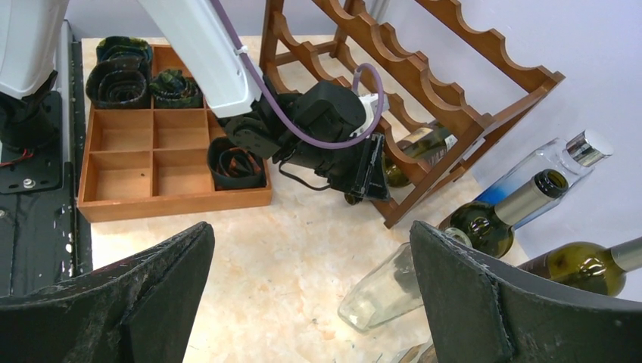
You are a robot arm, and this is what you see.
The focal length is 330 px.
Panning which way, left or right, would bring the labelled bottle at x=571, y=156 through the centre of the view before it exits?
right
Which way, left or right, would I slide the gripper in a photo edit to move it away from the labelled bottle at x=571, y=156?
left
